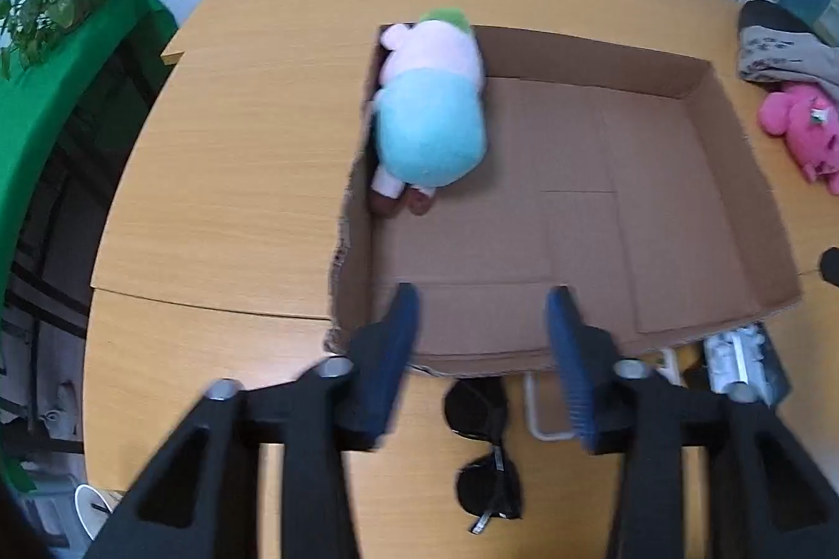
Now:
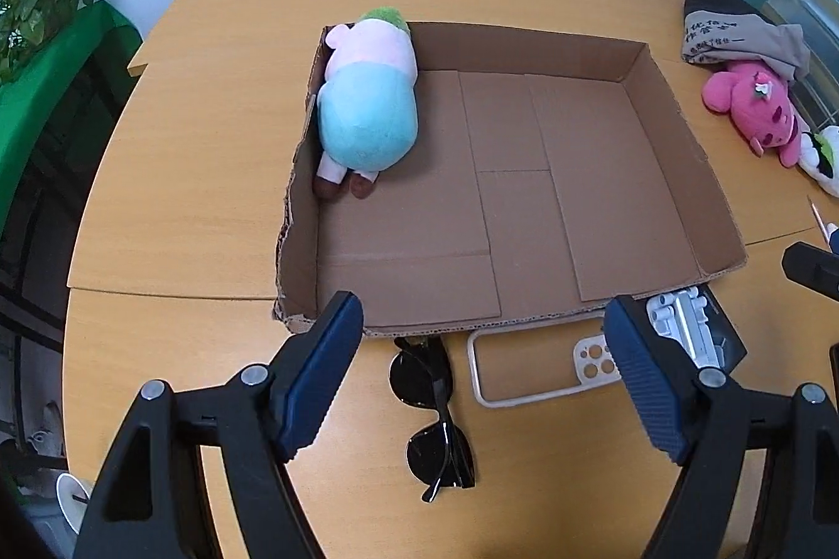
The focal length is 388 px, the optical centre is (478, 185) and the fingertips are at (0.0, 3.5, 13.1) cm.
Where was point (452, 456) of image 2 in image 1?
[502, 487]
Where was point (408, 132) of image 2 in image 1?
[474, 148]
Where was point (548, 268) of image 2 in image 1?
[610, 298]
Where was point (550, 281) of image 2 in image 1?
[610, 311]
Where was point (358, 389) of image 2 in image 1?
[409, 418]
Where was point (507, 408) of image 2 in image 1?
[560, 441]
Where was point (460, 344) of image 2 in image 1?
[516, 379]
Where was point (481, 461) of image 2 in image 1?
[529, 492]
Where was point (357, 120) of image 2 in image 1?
[420, 133]
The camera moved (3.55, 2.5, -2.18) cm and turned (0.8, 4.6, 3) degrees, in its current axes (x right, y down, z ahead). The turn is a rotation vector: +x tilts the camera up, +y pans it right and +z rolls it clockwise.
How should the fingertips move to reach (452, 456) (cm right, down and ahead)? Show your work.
Match in image 1: (502, 487)
Lens distortion: too large to triangulate
Depth by eye ≈ 26.0 cm
Right of the camera ≈ -2.2 cm
Down from the camera ≈ 22.1 cm
From the fingertips = (right, down, depth) - fingertips = (-2.2, 22.1, 26.0) - (0.0, 3.5, 13.1) = (-2.2, 18.6, 12.9) cm
If I closed now, would that point be between the fingertips? no
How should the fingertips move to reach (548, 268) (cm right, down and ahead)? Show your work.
Match in image 1: (610, 298)
Lens distortion: too large to triangulate
Depth by eye ≈ 37.1 cm
Right of the camera ≈ 6.8 cm
Down from the camera ≈ 8.2 cm
From the fingertips = (right, down, depth) - fingertips = (6.8, 8.2, 37.1) - (0.0, 3.5, 13.1) = (6.8, 4.7, 24.0) cm
If I closed now, would that point be between the fingertips? no
